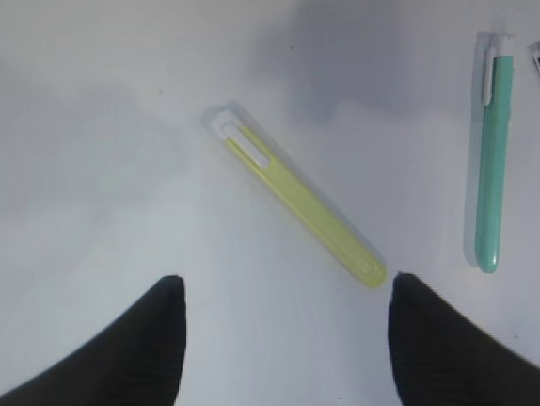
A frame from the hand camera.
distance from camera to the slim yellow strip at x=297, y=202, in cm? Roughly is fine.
25 cm
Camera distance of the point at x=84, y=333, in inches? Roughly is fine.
10 in
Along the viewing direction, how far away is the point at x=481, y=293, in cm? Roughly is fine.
27 cm
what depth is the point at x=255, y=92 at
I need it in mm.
245 mm
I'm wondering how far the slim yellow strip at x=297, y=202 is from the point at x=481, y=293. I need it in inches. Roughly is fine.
5 in
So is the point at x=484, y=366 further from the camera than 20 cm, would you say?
nope
